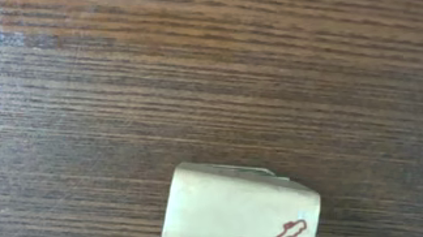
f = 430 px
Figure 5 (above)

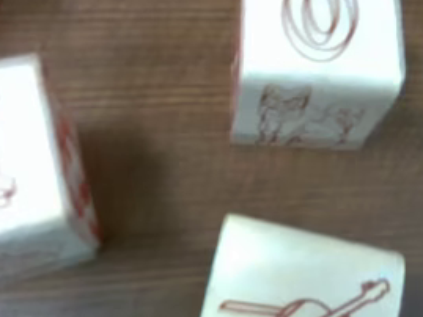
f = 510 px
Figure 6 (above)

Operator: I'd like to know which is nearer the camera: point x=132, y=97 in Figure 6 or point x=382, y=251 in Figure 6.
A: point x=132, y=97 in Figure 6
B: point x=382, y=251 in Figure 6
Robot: B
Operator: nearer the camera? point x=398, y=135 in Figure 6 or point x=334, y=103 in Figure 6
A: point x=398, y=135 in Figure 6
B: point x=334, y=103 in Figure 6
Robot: B
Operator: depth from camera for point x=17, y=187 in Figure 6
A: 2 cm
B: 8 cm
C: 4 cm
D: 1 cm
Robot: B
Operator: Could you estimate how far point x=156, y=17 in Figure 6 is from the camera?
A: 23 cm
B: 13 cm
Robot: B
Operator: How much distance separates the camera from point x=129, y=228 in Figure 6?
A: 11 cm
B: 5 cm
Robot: A
